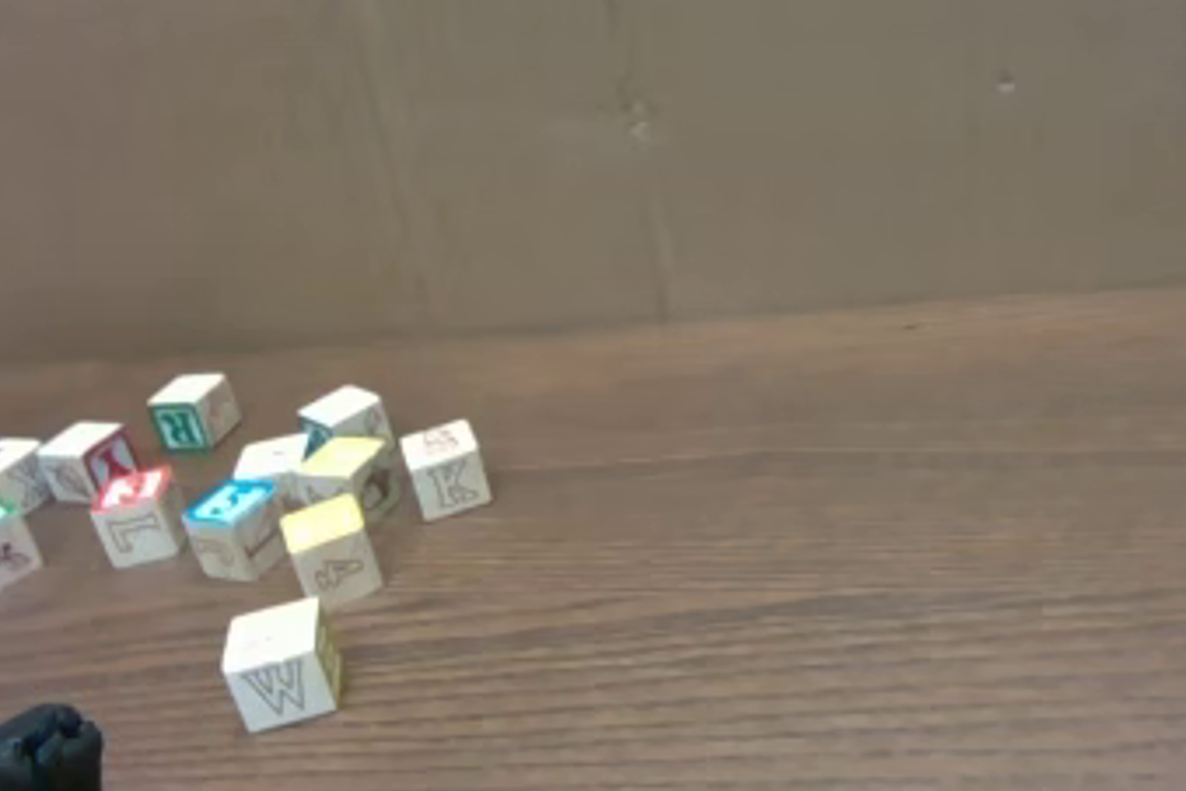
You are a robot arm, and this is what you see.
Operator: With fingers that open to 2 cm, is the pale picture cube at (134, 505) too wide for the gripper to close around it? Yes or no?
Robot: Yes
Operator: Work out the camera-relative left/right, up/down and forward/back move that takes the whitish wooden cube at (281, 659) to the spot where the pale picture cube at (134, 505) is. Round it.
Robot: Left: 11 cm / up: 4 cm / forward: 11 cm
